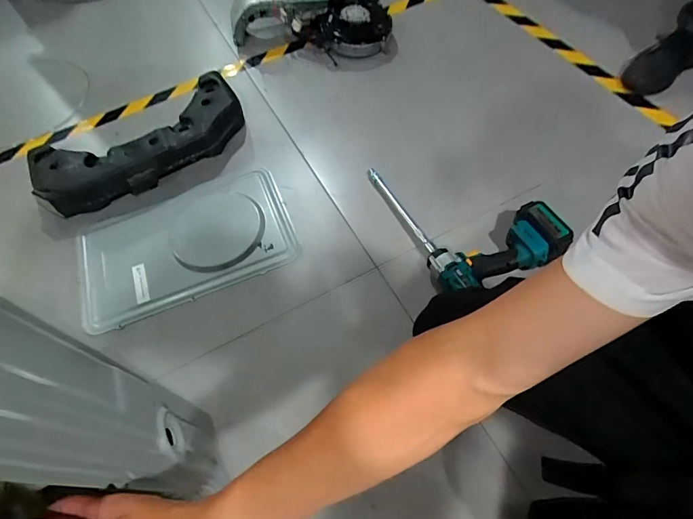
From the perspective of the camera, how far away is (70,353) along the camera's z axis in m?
0.33

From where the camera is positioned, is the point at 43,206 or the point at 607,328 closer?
the point at 607,328

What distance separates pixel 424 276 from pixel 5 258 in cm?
95.0

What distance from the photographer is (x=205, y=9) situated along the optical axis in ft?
4.43

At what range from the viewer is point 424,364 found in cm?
29.9

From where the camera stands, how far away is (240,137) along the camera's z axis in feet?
3.50

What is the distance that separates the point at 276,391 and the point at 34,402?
1.676 ft

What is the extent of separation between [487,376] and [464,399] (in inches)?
0.99

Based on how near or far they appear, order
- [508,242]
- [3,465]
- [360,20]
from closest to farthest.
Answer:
1. [3,465]
2. [508,242]
3. [360,20]

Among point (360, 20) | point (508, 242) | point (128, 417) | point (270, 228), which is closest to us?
point (128, 417)

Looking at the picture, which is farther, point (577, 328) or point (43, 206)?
point (43, 206)

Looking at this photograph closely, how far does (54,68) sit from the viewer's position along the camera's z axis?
1.25m

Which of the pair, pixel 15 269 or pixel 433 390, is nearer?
pixel 433 390

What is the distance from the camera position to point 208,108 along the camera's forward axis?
101.2 cm

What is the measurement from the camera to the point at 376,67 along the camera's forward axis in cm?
114.9

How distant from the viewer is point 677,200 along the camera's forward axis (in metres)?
0.22

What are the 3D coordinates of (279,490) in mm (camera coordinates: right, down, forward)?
(-47, 162, 292)

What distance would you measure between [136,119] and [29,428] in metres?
1.01

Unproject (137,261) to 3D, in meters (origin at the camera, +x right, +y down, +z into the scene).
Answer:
(-0.448, 0.004, 0.892)

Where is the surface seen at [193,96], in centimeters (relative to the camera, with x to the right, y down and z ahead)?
(-38.2, -40.7, 104.0)

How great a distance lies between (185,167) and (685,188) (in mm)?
1000

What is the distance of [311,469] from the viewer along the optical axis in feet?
0.97

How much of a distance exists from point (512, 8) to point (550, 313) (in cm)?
120.0
